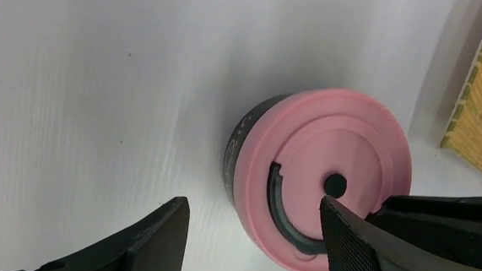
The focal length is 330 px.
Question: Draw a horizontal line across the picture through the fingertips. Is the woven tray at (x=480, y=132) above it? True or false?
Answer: True.

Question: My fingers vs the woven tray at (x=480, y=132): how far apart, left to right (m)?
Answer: 0.214 meters to the right.

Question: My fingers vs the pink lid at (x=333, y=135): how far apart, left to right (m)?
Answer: 0.050 meters to the right.

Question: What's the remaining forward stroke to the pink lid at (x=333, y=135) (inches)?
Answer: 2.5 inches.

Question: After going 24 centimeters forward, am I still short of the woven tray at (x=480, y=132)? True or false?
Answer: False.

